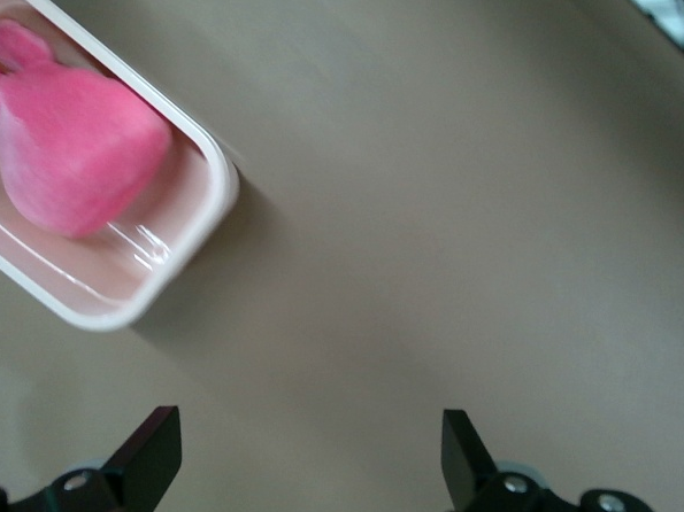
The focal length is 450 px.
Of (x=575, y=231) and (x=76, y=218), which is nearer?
(x=76, y=218)

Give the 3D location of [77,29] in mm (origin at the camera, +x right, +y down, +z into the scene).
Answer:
(-245, -211, 412)

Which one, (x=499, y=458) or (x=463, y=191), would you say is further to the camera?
(x=499, y=458)

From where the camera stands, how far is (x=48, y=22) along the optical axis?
483 millimetres

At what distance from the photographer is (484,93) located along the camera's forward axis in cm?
52.6

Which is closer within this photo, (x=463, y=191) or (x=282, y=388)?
(x=463, y=191)

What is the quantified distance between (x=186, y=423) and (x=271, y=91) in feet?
1.48

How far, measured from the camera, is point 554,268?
0.55 m

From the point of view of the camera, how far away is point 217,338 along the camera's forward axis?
586mm

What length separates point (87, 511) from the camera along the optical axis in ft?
0.31

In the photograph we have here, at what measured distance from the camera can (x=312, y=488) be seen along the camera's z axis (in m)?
0.61

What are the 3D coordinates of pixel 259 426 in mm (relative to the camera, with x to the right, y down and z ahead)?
(-112, 231, 599)

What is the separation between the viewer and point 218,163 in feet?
1.36

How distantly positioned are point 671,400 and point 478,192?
36.7 centimetres

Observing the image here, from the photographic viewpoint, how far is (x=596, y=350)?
55.8cm

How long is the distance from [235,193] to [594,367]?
50.3 cm

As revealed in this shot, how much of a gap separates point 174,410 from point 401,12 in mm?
508
